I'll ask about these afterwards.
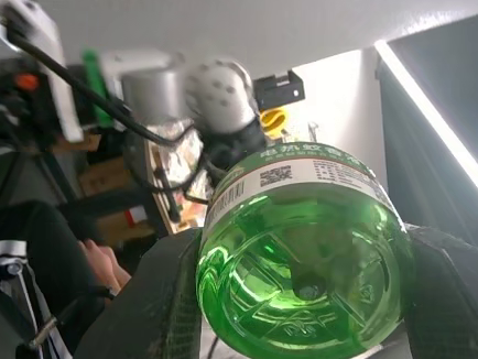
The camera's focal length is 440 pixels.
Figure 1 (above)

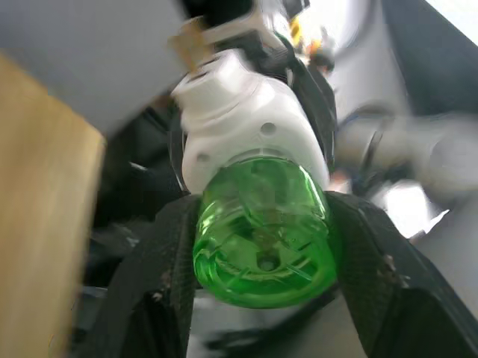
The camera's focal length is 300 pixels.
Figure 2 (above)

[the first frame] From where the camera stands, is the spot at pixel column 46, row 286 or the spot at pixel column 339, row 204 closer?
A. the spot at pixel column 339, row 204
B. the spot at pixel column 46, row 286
A. the spot at pixel column 339, row 204
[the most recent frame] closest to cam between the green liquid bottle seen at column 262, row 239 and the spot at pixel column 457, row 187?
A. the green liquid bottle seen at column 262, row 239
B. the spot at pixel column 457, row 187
A. the green liquid bottle seen at column 262, row 239
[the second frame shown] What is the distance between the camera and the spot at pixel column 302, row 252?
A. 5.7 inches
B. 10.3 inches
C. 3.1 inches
C. 3.1 inches
